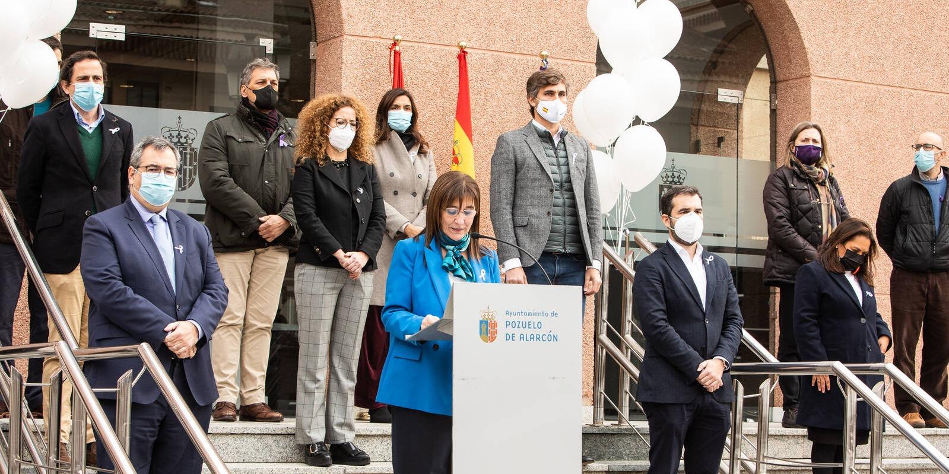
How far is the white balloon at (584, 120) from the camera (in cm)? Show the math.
Endpoints: (578, 93), (604, 147)
True span: about 37.7 cm
Apparent span = sqrt((604 - 578)^2 + (147 - 93)^2) = 60 px
Focal length: about 1080 px
Distance from the camera = focal length * true span / apparent span = 1080 * 37.7 / 60 = 678.6 cm
